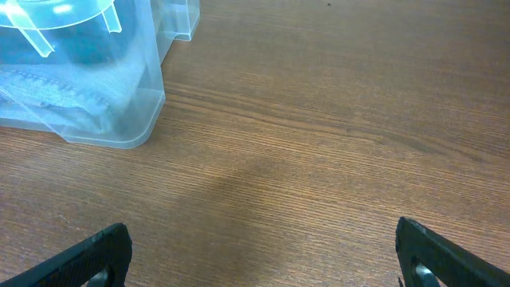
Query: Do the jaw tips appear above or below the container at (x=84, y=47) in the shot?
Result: The jaw tips appear below the container at (x=84, y=47) in the shot.
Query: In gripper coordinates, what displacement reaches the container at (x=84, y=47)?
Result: It's 10.1 cm to the left, 5.9 cm up and 8.9 cm forward.
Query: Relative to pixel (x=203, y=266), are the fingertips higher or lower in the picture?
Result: The fingertips are higher in the picture.
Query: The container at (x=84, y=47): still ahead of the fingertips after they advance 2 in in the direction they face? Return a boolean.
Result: true
